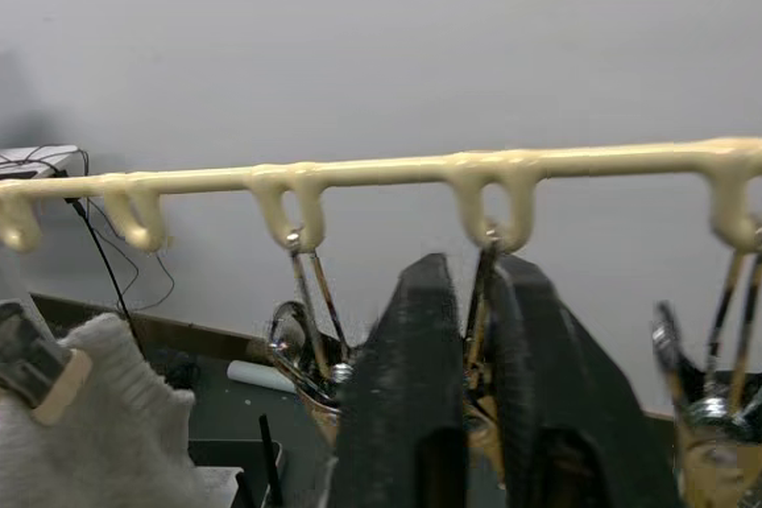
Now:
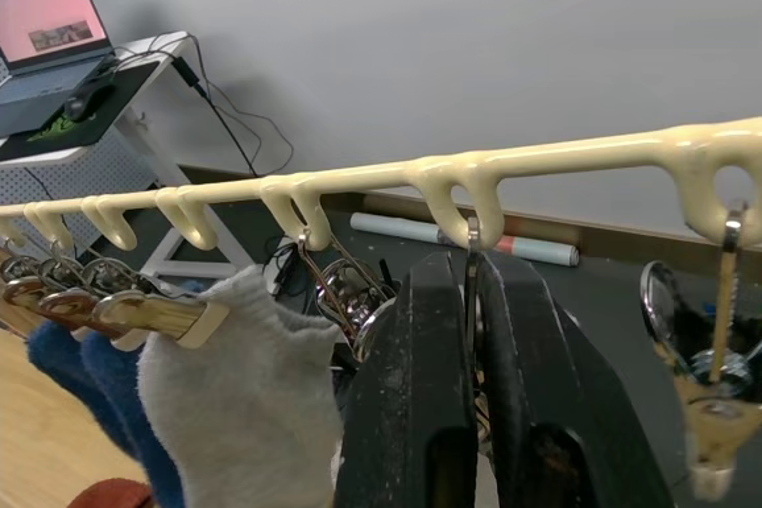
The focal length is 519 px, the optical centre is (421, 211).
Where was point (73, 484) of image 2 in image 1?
out of view
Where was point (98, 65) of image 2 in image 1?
out of view
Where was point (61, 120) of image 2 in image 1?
out of view
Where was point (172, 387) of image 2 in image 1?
moved
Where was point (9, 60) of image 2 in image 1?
out of view
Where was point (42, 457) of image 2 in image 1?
out of view
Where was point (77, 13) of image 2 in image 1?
out of view
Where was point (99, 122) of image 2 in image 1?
out of view
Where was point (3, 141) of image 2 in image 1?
out of view
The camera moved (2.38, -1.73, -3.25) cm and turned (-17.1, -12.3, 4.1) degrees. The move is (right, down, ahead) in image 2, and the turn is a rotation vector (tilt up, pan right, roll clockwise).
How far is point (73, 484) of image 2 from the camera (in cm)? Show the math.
Match in image 1: out of view, so can't triangulate
Depth ≈ 37.1 cm
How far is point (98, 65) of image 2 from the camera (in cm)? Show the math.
Match in image 1: out of view, so can't triangulate
Depth ≈ 109.3 cm
